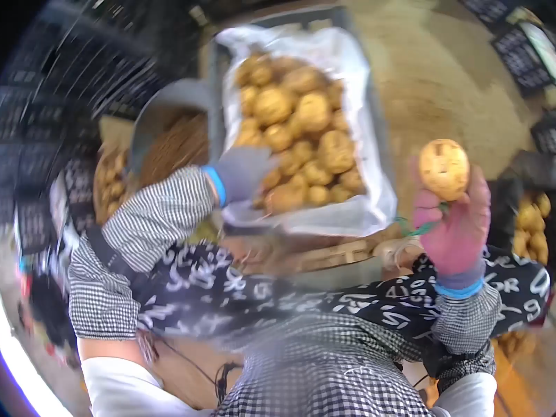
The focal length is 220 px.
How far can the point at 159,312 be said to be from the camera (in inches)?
11.19

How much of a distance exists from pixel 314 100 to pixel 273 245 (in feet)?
1.520

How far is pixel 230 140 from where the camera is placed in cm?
43.6

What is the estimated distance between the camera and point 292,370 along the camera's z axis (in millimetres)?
207

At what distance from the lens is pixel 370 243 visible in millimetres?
631

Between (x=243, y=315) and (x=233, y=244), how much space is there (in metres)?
0.265

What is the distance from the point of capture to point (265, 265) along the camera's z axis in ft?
2.454

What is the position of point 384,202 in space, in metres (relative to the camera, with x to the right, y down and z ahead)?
(0.173, -0.010, 0.320)

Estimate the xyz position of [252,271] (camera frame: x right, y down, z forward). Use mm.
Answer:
(-100, 238, 787)

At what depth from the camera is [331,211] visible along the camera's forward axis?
1.147 ft

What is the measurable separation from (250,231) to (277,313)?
0.518ft

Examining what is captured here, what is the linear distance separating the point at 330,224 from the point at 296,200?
136mm

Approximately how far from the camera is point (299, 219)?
1.193 ft

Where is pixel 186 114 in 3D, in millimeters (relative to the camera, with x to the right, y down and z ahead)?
(-334, -333, 664)

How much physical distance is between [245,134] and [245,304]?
13.31 inches

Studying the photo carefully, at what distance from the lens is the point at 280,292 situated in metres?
0.412

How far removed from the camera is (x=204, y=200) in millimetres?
263
